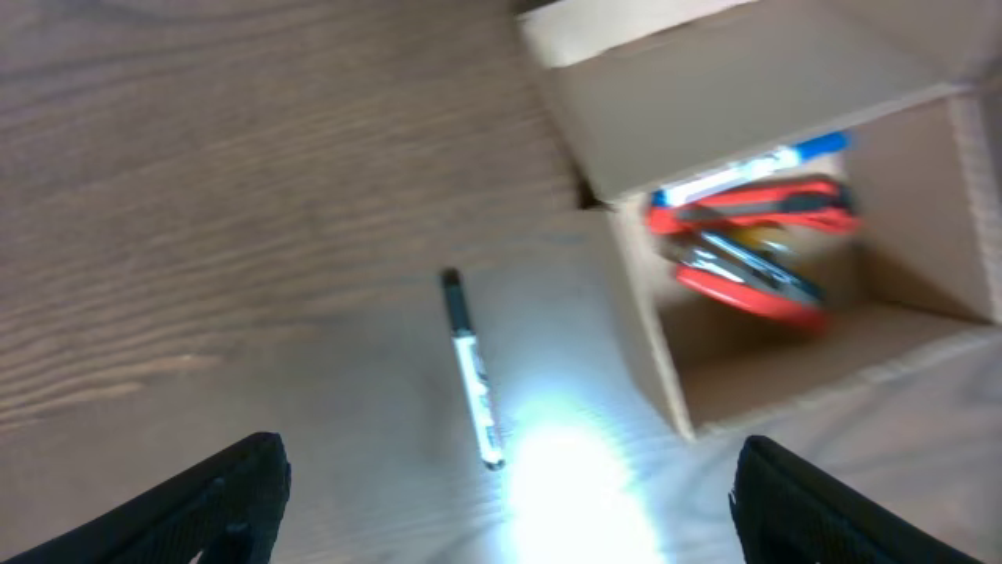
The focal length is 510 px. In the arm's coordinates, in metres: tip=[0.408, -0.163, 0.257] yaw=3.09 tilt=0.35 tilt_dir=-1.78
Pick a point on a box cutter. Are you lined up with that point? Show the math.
Box cutter: pixel (808, 202)
Where the gripper would land: (481, 287)
Gap right in the image: about 0.225 m
Gap up in the image: about 0.064 m
Image right, in the arm's axes = (cos(yaw), sin(yaw)) = (cos(3.09), sin(3.09)) = (-0.999, 0.052)
Image up, in the arm's axes = (-sin(yaw), cos(yaw)) = (-0.052, -0.999)
Move = gap right * image right + gap up * image up = 0.225 * (-0.999, 0.052) + 0.064 * (-0.052, -0.999) = (-0.228, -0.052) m
New position = tip + move = (0.408, -0.163) + (-0.228, -0.052) = (0.180, -0.215) m
Length of the move = sqrt((-0.228)^2 + (-0.052)^2) = 0.234 m
Lined up (within 0.02 m)? 0.234 >= 0.02, so no
